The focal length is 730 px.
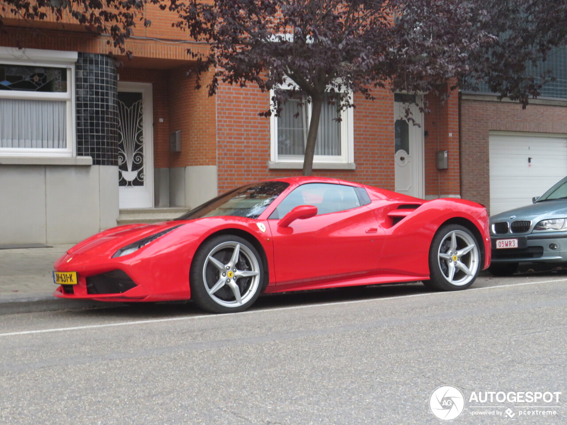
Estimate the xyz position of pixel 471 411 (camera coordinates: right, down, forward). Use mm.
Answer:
(973, 1028, 3754)

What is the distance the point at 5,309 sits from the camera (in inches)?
285

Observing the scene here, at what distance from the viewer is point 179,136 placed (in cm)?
1501

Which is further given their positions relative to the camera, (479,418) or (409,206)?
(409,206)

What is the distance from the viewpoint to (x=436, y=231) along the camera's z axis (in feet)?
26.9

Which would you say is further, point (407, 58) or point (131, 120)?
point (131, 120)

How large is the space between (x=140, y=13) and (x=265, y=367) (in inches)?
401

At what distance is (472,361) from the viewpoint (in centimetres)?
471

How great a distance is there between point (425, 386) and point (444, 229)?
428 centimetres

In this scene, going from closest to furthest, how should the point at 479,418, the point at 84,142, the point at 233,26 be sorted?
the point at 479,418 → the point at 233,26 → the point at 84,142

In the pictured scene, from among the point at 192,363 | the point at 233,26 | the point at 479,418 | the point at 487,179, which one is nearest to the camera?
the point at 479,418

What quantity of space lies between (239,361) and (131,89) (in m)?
11.4

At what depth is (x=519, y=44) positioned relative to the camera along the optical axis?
14.5 metres

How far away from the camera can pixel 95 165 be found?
13.4 metres

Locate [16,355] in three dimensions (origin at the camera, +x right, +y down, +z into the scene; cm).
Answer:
(-190, 102, 518)

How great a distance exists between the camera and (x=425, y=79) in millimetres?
14875

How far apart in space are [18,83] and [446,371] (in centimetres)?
1093

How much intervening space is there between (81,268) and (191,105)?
8.58 m

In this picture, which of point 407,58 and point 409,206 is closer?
point 409,206

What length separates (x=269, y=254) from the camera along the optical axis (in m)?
7.05

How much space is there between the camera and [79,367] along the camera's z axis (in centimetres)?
477

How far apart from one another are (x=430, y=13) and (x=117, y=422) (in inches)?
348

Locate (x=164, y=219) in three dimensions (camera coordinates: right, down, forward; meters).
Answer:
(-2.37, 0.14, 14.41)
